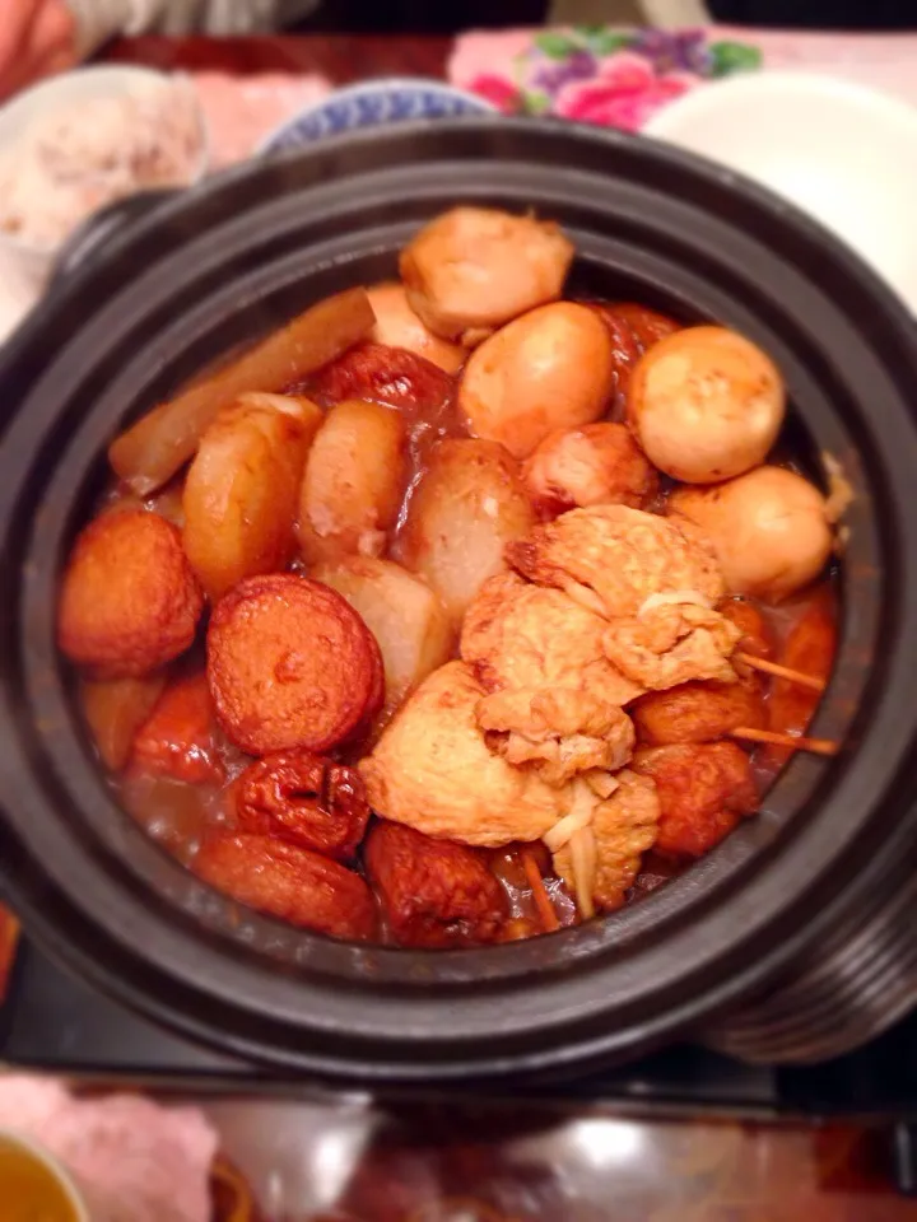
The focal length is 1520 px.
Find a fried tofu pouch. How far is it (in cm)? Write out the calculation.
Location: (618, 559)
Edge pixels: (508, 549), (717, 569)
Span in pixels = √((717 − 508)² + (569 − 549)²) = 210 px
Real span ≈ 5.9 cm
Distance = focal length × real span ÷ span in pixels = 1520 × 5.9 ÷ 210 = 42.7 cm
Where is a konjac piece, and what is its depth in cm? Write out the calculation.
Location: (233, 381)
Edge pixels: (116, 472), (368, 299)
Span in pixels = √((368 − 116)² + (472 − 299)²) = 306 px
Real span ≈ 9.2 cm
Distance = focal length × real span ÷ span in pixels = 1520 × 9.2 ÷ 306 = 45.7 cm
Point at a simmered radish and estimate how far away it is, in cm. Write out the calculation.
Location: (246, 489)
Edge pixels: (210, 596), (279, 395)
Span in pixels = √((279 − 210)² + (596 − 395)²) = 213 px
Real span ≈ 6.1 cm
Distance = focal length × real span ÷ span in pixels = 1520 × 6.1 ÷ 213 = 43.5 cm
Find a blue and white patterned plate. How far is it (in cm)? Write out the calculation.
Location: (372, 110)
Edge pixels: (260, 145), (494, 107)
Span in pixels = √((494 − 260)² + (145 − 107)²) = 237 px
Real span ≈ 10.8 cm
Distance = focal length × real span ÷ span in pixels = 1520 × 10.8 ÷ 237 = 69.3 cm
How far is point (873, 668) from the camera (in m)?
0.427
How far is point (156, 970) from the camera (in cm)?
41.3
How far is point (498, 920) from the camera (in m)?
0.423
